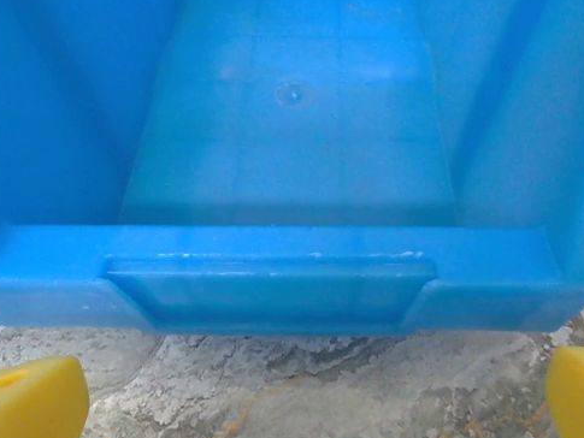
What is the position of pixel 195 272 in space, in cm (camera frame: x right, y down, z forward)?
(-2.1, 1.2, 10.7)

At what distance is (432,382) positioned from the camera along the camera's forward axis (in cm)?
14.4

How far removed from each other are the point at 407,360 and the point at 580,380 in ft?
0.225

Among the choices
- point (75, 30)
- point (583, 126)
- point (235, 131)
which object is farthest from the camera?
point (235, 131)

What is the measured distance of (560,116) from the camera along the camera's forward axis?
100 millimetres

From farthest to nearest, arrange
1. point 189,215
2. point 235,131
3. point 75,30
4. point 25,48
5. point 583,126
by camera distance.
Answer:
point 235,131, point 189,215, point 75,30, point 25,48, point 583,126

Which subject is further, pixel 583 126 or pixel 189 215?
pixel 189 215

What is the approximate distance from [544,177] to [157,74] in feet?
0.561

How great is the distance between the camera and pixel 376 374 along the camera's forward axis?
146 mm

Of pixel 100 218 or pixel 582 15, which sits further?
pixel 100 218

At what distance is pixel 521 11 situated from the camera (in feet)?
0.387

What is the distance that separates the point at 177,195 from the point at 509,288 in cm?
12.2

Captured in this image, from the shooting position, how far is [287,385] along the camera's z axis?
0.145 m

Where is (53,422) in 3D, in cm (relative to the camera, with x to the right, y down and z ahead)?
(-4.3, 3.7, 8.7)

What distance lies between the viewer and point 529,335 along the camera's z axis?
0.492 feet

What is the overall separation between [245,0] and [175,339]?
0.179 m

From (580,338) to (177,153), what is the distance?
15.9 centimetres

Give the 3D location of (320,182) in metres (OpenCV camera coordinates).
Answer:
(0.011, -0.014, 0.181)

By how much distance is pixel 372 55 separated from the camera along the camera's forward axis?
0.217 meters

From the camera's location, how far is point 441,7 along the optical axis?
192 mm

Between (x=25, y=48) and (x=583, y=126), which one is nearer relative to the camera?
(x=583, y=126)

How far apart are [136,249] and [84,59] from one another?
7.8 centimetres

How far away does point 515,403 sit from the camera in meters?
0.140
